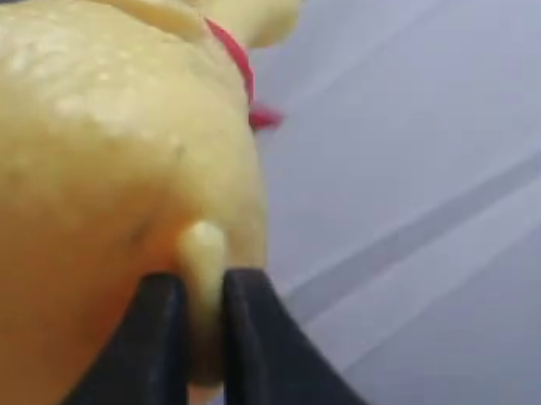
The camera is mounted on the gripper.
Find the depth of the yellow rubber chicken seen at (11, 185). Answer in centimetres.
11.5 centimetres.
Depth of the spot at pixel (452, 2) from the viewer (centimetres)?
56.7 centimetres.
How far does the camera sit from the spot at pixel (274, 333) (centimetres)?
9.8 centimetres.
